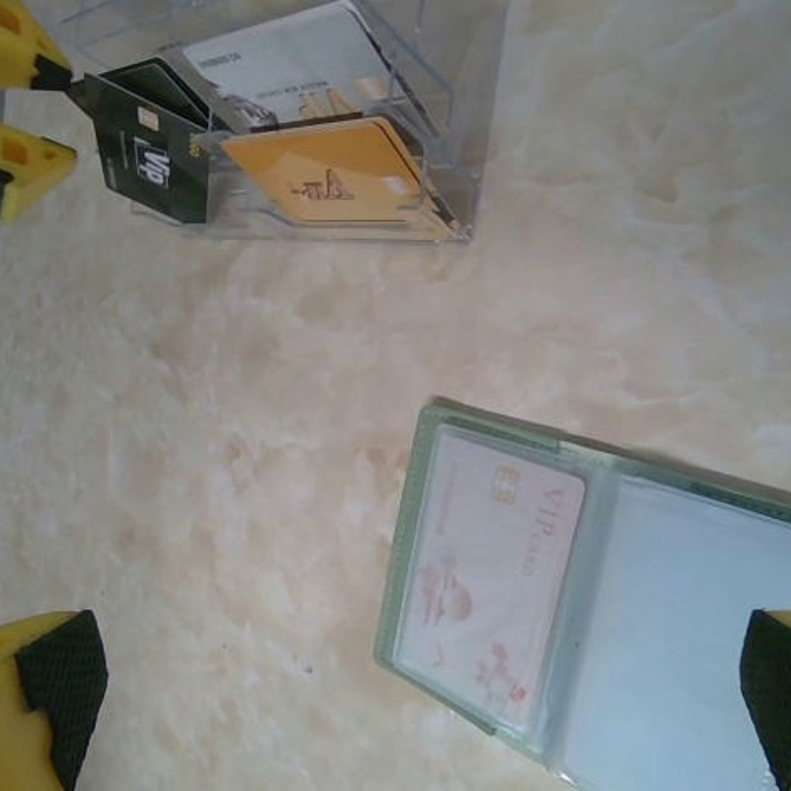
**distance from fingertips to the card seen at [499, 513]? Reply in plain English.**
The distance from the fingertips to the card seen at [499, 513] is 5.3 in.

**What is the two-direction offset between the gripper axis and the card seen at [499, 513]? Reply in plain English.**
To center the card seen at [499, 513] on the tool axis, the gripper moves 1.1 in right and 2.4 in down.

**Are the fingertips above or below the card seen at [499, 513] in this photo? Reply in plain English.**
In the photo, the fingertips are below the card seen at [499, 513].

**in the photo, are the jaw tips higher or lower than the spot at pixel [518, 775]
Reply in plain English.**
The jaw tips are higher in the photo.

